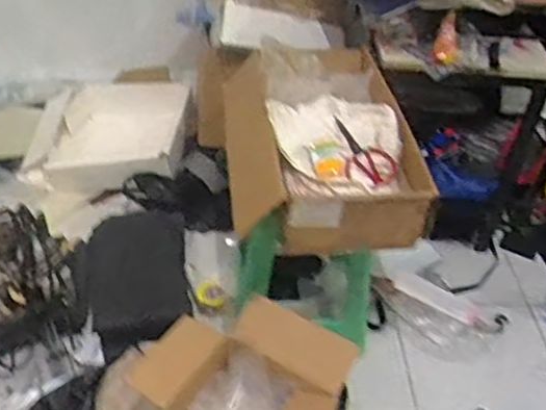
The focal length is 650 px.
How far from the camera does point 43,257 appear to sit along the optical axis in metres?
1.33

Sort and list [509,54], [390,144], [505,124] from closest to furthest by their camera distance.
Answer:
1. [390,144]
2. [509,54]
3. [505,124]

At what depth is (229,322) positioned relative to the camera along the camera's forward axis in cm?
172.8

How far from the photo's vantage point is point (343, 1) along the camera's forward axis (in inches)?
76.88

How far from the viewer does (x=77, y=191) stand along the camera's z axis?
2.01 metres

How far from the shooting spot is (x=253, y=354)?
1423mm

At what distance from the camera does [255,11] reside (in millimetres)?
1853

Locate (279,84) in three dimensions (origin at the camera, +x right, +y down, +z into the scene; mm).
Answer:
(16, -307, 1655)

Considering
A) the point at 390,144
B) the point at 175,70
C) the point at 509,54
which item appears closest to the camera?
the point at 390,144

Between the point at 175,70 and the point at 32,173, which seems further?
the point at 175,70

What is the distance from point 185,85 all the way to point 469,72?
1.00 meters

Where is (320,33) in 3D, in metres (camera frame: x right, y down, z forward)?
(0.144, -0.516, 1.956)

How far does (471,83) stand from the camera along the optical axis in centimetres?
173.4

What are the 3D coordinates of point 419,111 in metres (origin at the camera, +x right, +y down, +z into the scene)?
(0.441, -0.280, 1.964)

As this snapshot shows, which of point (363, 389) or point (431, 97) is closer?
point (363, 389)

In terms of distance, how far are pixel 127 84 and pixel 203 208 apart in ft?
2.02

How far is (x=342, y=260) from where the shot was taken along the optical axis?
1838 millimetres

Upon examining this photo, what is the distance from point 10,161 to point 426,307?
1.38 m

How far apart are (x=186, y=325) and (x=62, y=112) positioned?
110.3 centimetres

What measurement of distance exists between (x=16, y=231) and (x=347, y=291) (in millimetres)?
902

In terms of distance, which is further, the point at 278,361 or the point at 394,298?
the point at 394,298

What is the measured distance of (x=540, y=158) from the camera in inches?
77.66

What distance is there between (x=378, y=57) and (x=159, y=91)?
2.981 feet
